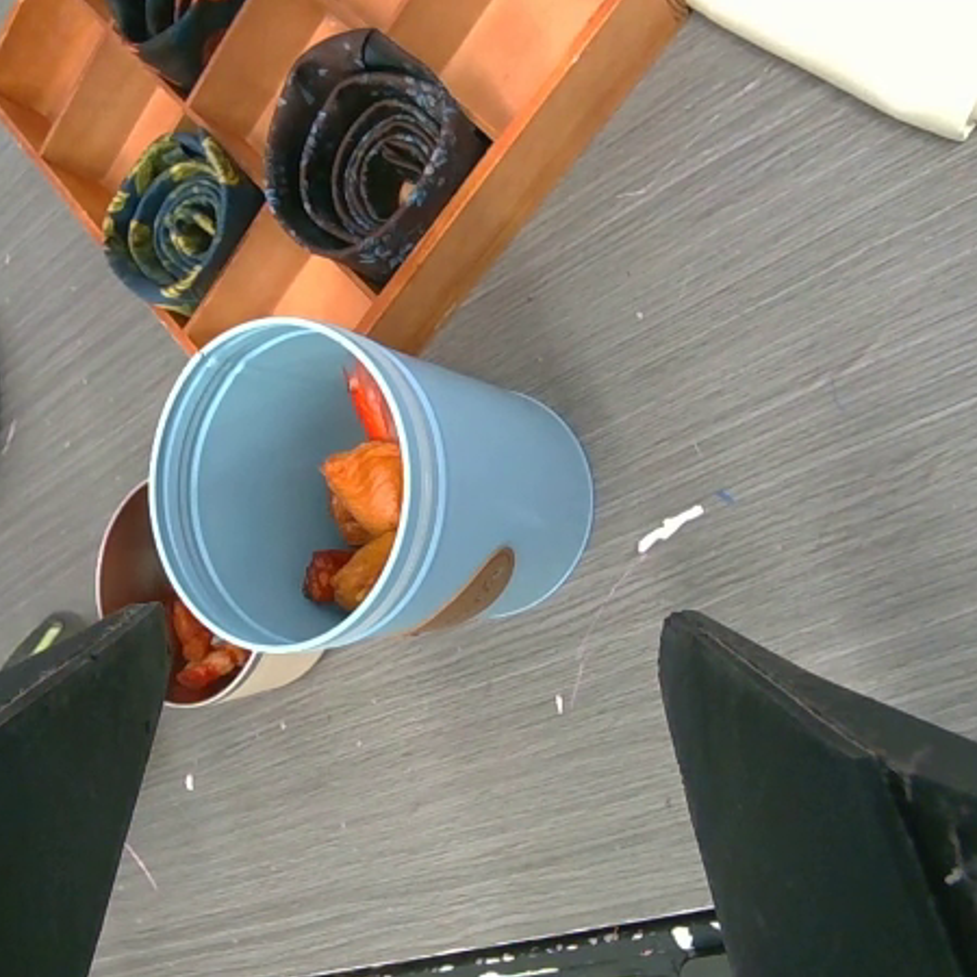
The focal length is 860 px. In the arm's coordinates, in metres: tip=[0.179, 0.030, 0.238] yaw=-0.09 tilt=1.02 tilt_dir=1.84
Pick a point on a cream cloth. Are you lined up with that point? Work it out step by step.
Cream cloth: pixel (947, 64)
Where the gripper would land if it went straight down: (702, 590)
Error right in the picture ≈ 0.092 m
Error up in the picture ≈ 0.183 m
Picture right, in the arm's axes = (cos(yaw), sin(yaw)) = (cos(-0.09), sin(-0.09)) = (0.996, -0.090)
Picture up, in the arm's axes = (-sin(yaw), cos(yaw)) = (0.090, 0.996)
Move = error right × picture right + error up × picture up = 0.092 × (0.996, -0.090) + 0.183 × (0.090, 0.996) = (0.108, 0.174) m
Target = tip + move = (0.179, 0.030) + (0.108, 0.174) = (0.287, 0.204) m
Distance to move = √(0.108² + 0.174²) = 0.205 m
Lined up (within 0.02 m)? 0.205 ≥ 0.02, so no
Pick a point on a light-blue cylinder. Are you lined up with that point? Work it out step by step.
Light-blue cylinder: pixel (257, 411)
Where the gripper would land if it went straight down: (702, 590)
Error right in the picture ≈ -0.130 m
Error up in the picture ≈ 0.067 m
Picture right, in the arm's axes = (cos(yaw), sin(yaw)) = (cos(-0.09), sin(-0.09)) = (0.996, -0.090)
Picture up, in the arm's axes = (-sin(yaw), cos(yaw)) = (0.090, 0.996)
Move = error right × picture right + error up × picture up = -0.130 × (0.996, -0.090) + 0.067 × (0.090, 0.996) = (-0.123, 0.078) m
Target = tip + move = (0.179, 0.030) + (-0.123, 0.078) = (0.056, 0.108) m
Distance to move = √((-0.123)² + 0.078²) = 0.146 m
Lined up (within 0.02 m)? 0.146 ≥ 0.02, so no
